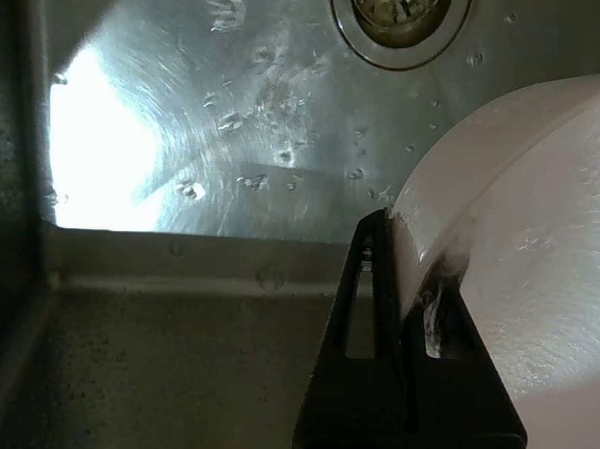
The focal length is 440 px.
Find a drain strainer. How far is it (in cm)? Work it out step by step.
Location: (400, 32)
Edge pixels: (342, 34), (455, 34)
Span in the image = 455 − 342 = 113 px
Real span ≈ 9.3 cm
Distance from the camera = focal length × real span / span in the image = 440 × 9.3 / 113 = 36.2 cm
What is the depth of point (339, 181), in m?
0.380
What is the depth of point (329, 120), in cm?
35.6
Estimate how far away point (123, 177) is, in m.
0.327
